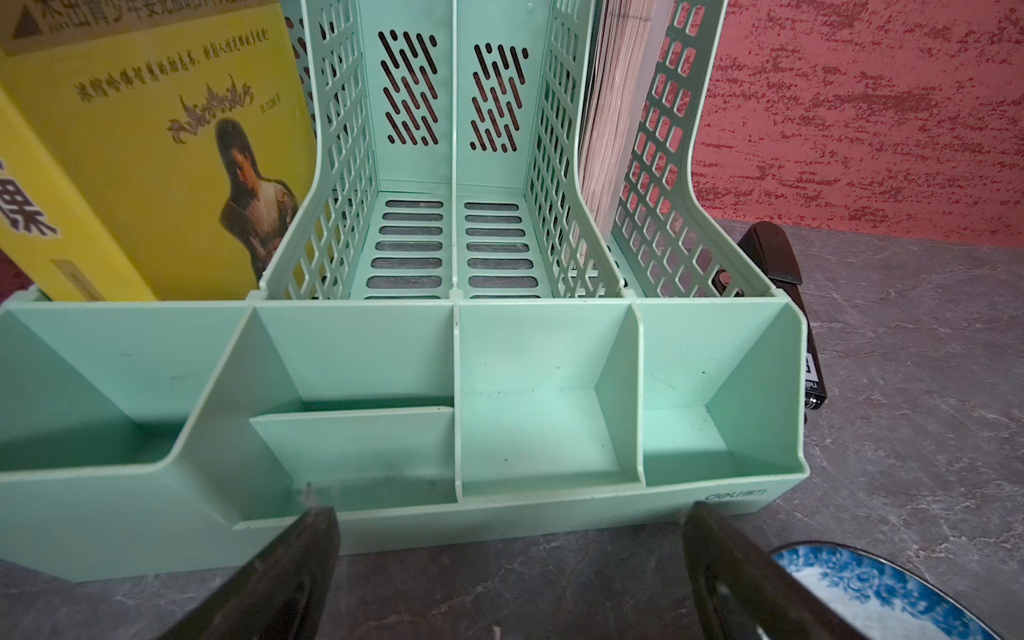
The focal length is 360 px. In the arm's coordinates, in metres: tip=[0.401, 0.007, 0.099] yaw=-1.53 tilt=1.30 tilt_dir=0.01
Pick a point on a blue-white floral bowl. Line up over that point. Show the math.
Blue-white floral bowl: pixel (894, 607)
Going straight down, the gripper lands at: (488, 604)
Gap right in the picture ≈ 0.144 m
Gap up in the picture ≈ -0.008 m
Picture right, in the arm's axes = (cos(yaw), sin(yaw)) = (cos(-1.53), sin(-1.53)) = (0.041, -0.999)
Picture up, in the arm's axes = (-sin(yaw), cos(yaw)) = (0.999, 0.041)
Move = gap right * picture right + gap up * picture up = 0.144 * (0.041, -0.999) + (-0.008) * (0.999, 0.041) = (-0.002, -0.144) m
Target = tip + move = (0.401, 0.007) + (-0.002, -0.144) = (0.399, -0.137) m
Distance to move = sqrt((-0.002)^2 + (-0.144)^2) = 0.144 m
Lined up already (within 0.02 m)? 0.144 >= 0.02, so no
